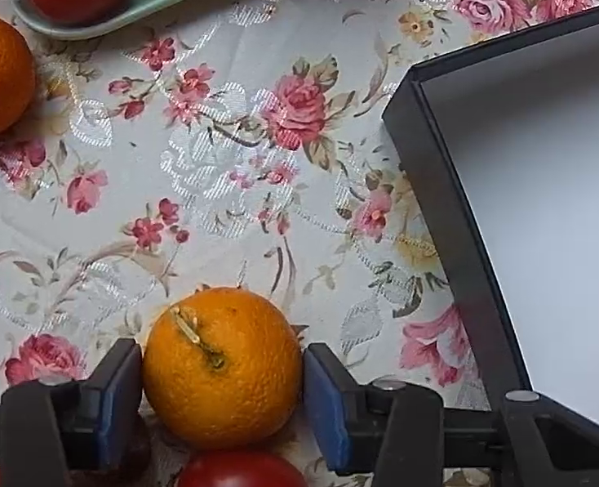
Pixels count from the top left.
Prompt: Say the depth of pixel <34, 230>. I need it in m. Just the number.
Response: 0.176

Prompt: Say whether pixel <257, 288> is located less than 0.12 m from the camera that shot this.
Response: No

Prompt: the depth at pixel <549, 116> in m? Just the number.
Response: 0.188

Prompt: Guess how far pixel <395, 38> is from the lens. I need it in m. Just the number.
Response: 0.190

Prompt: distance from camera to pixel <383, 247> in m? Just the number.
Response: 0.182

